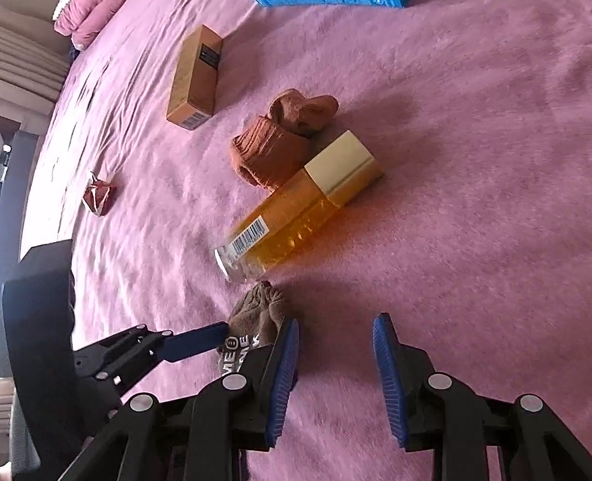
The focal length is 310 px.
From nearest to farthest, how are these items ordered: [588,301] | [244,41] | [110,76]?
[588,301] < [244,41] < [110,76]

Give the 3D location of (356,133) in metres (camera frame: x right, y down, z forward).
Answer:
(0.039, -0.071, 0.194)

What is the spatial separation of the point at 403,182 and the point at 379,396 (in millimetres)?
126

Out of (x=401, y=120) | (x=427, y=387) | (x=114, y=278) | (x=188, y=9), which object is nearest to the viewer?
(x=427, y=387)

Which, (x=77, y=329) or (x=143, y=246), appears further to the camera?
(x=77, y=329)

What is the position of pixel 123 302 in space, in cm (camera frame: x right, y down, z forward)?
(-21.0, 7.2, 33.0)

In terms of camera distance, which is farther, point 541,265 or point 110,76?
point 110,76

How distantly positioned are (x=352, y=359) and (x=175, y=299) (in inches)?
6.87

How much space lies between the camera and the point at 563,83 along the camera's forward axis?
0.121m

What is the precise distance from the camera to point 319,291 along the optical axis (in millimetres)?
190

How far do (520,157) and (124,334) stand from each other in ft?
0.922

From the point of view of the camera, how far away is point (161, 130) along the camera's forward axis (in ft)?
1.126

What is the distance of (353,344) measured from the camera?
17.1 cm

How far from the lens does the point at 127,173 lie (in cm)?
37.9

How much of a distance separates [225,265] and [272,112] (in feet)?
0.345

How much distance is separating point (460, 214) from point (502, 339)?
0.235ft

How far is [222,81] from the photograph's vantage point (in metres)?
0.287

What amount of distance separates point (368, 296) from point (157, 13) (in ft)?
2.421

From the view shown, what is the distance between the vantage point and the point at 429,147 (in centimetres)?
16.6

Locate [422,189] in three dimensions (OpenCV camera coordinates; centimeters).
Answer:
(7.2, -3.0, 16.5)

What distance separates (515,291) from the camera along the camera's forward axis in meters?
0.128

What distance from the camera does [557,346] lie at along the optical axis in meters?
0.110

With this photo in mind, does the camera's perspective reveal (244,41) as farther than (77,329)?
No
